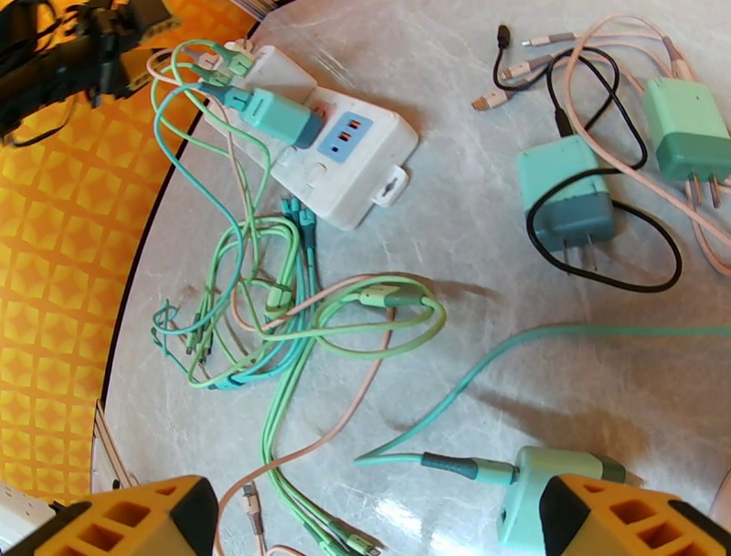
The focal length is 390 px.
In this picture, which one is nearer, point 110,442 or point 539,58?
point 539,58

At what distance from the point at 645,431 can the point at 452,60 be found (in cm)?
25.8

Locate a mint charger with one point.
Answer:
[540, 480]

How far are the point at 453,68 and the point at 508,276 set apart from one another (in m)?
0.159

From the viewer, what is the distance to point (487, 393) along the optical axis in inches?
6.85

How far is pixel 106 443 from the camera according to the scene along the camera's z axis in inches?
17.39

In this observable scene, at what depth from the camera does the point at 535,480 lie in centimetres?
11.8

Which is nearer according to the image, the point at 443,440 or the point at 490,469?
the point at 490,469

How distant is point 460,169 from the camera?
0.209m

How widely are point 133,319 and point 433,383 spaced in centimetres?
42.9

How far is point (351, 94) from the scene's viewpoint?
0.281 metres

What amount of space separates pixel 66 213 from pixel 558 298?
59.2 cm

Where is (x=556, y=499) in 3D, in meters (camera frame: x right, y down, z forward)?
(0.046, 0.051, 0.080)

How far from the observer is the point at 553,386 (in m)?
0.157

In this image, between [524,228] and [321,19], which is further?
[321,19]

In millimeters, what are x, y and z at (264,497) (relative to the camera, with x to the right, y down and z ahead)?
(-79, 138, 235)

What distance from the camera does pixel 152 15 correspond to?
0.680ft

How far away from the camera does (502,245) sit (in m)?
0.186

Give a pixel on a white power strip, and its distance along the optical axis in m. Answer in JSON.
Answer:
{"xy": [338, 165], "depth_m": 0.221}
